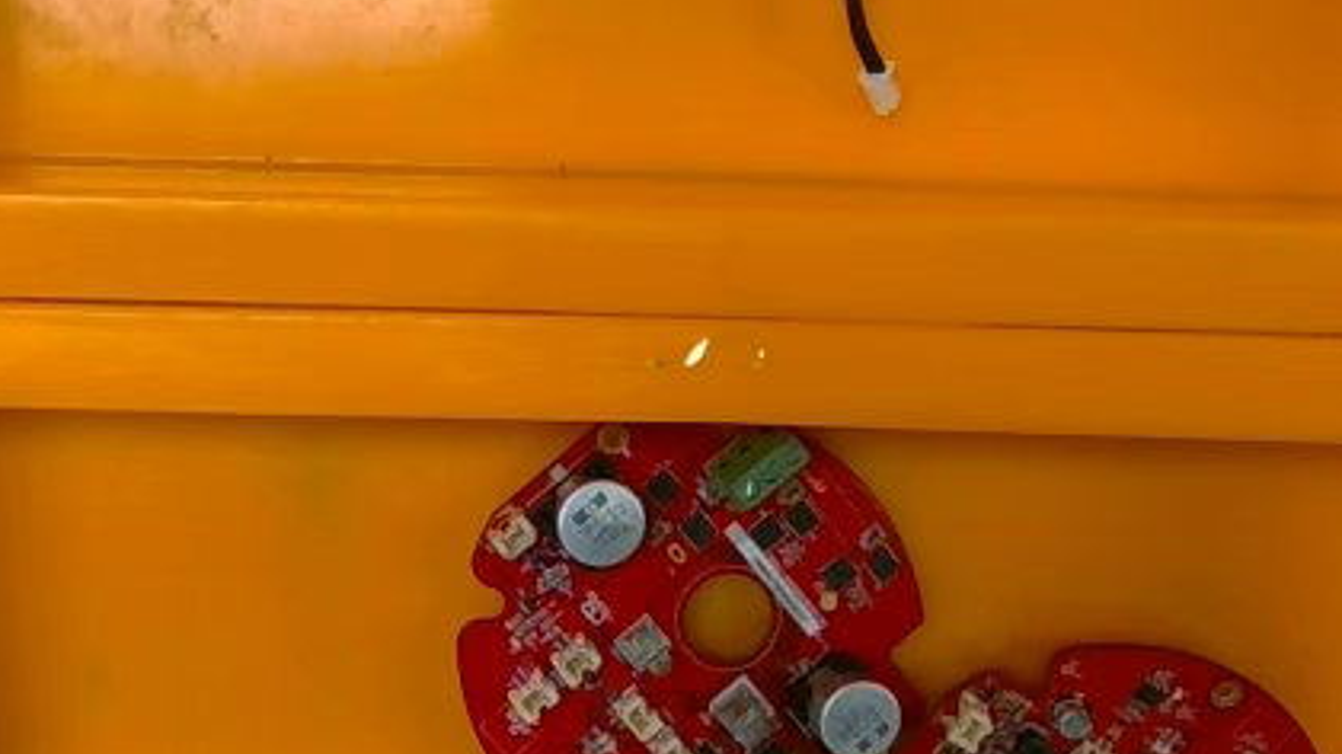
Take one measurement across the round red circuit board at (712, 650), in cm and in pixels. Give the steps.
Real size ≈ 8.4 cm
Opposite edges: (469, 629), (889, 666)
Apparent size = √((889 - 469)² + (666 - 629)²) = 422 px
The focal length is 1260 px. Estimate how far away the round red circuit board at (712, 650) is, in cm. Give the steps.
Depth = focal length × real size / apparent size = 1260 × 8.4 / 422 = 25.1 cm
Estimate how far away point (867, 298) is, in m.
0.175
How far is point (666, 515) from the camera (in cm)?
24.1
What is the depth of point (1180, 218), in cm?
17.2
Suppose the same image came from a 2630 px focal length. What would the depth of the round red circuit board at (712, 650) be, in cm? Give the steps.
Depth = focal length × real size / apparent size = 2630 × 8.4 / 422 = 52.4 cm
